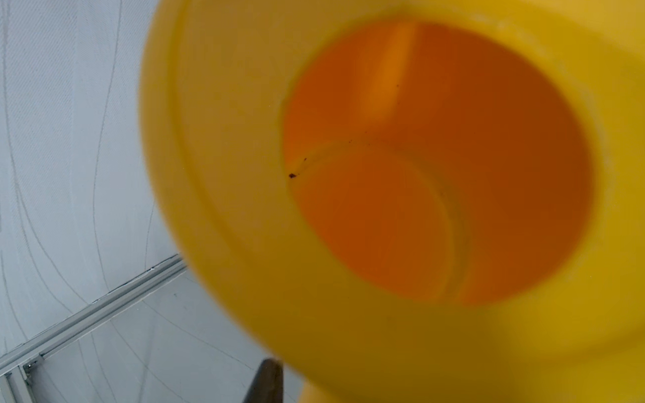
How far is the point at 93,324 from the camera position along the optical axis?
26.68 inches

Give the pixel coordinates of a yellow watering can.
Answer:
(434, 160)

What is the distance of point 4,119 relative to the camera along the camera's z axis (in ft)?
1.305

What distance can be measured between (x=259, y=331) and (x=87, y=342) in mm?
797

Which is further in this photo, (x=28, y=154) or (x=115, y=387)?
(x=115, y=387)

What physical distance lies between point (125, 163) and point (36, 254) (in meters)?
0.207

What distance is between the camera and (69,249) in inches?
22.69

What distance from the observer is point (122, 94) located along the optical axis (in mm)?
462

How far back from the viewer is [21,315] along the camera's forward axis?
587mm

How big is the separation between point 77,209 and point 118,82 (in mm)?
225

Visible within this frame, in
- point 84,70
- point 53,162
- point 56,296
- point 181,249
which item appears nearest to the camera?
point 181,249

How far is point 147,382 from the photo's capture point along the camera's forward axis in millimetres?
623

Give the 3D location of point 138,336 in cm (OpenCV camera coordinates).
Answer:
(-37.6, 25.7, 67.6)

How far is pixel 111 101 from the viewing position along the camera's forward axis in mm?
457

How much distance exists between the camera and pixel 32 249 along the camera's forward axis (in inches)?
20.86

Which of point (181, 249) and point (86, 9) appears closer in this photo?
point (181, 249)

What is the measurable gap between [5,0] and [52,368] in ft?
1.963

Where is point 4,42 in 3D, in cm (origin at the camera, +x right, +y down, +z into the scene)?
(-34.9, -16.4, 35.0)
